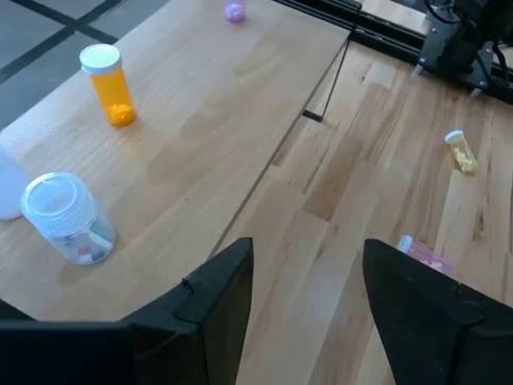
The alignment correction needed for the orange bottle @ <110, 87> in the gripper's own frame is 139 mm to the left and 44 mm up.
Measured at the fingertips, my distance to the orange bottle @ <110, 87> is 224 mm.
